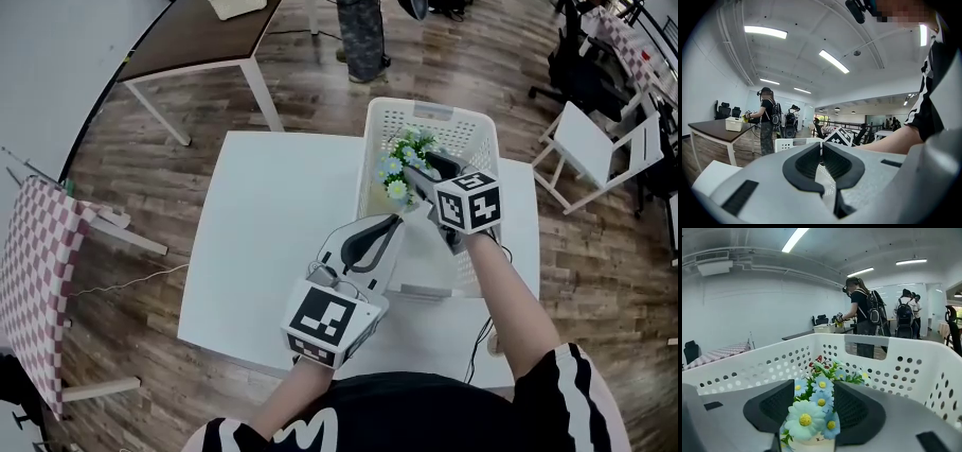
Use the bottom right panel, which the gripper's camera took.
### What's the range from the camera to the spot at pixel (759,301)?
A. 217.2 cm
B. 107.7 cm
A

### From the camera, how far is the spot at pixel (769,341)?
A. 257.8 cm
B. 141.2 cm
A

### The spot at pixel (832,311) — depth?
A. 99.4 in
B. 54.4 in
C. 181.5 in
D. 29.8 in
C

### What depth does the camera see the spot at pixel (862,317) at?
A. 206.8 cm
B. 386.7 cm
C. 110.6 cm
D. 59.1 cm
C

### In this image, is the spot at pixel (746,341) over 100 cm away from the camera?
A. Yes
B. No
A

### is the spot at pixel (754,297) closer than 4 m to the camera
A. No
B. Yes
B

